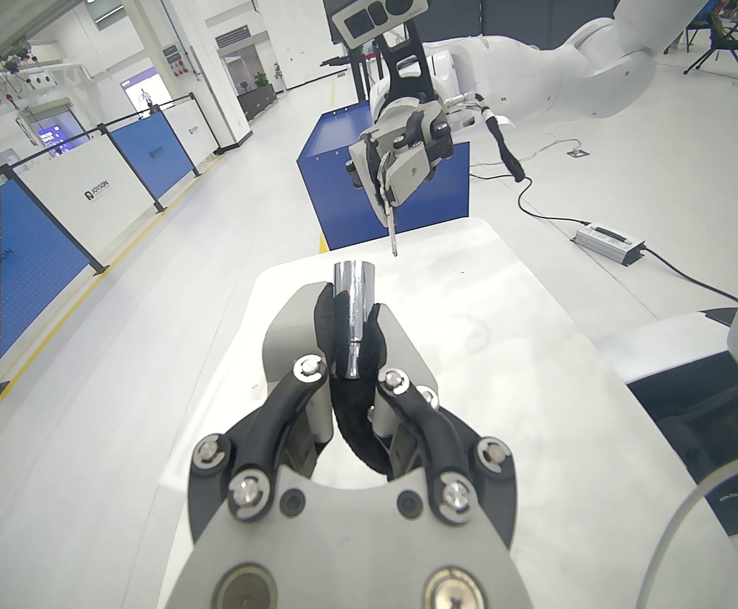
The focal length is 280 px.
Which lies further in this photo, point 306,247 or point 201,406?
point 306,247

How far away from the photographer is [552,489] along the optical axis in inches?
10.67

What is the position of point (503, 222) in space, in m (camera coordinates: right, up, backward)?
(0.914, 0.525, -1.652)

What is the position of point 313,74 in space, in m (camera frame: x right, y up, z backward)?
(-0.863, 5.076, -5.737)

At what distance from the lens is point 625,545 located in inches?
8.69

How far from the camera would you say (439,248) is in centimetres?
62.2

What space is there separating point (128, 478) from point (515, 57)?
1.674m

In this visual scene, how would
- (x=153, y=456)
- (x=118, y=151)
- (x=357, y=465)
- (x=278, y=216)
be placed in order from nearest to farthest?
(x=357, y=465), (x=153, y=456), (x=278, y=216), (x=118, y=151)

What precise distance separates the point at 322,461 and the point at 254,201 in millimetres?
3207

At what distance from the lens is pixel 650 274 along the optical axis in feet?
3.669

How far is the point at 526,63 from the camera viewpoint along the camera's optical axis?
0.878 feet

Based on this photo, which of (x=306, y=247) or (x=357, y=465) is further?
(x=306, y=247)

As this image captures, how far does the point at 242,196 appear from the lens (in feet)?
10.856

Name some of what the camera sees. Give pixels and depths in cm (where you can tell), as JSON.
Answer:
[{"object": "chrome cylinder", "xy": [354, 312], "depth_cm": 11.8}, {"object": "key blade", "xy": [391, 227]}]

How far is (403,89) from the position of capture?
0.249m

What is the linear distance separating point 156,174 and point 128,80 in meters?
2.465

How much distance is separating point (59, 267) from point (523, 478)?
12.125ft

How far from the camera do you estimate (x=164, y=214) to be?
3.728 m
